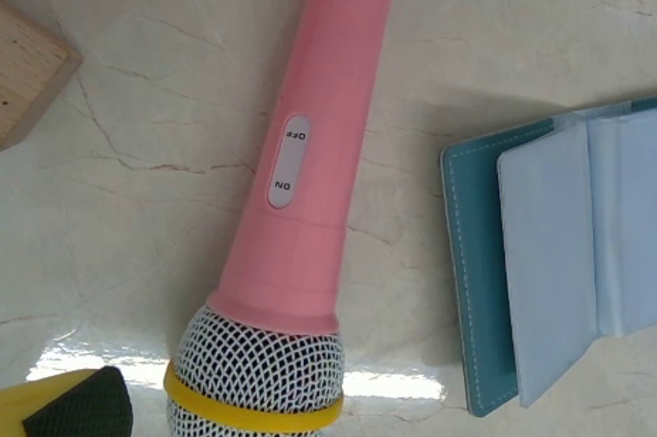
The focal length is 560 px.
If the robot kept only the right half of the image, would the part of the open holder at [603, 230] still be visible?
Yes
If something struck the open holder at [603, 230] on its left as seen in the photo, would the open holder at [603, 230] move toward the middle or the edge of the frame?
The edge
